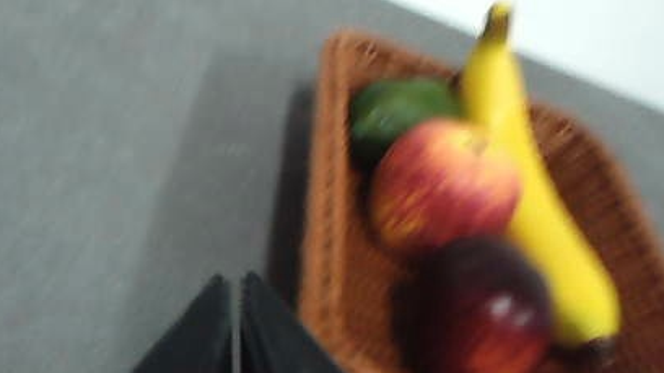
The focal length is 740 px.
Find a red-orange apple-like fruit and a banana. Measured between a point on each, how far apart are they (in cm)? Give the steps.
Red-orange apple-like fruit: pixel (443, 186), depth ≈ 35.4 cm
Banana: pixel (544, 230), depth ≈ 38.6 cm
Difference across the image ≈ 6.6 cm
Depth difference = 38.6 - 35.4 = 3.2 cm
Straight-line distance = √(difference across the image² + depth difference²) = √(6.6² + 3.2²) = 7.3 cm
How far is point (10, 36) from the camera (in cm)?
44.4
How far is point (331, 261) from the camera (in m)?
0.285
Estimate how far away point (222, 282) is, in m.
0.117
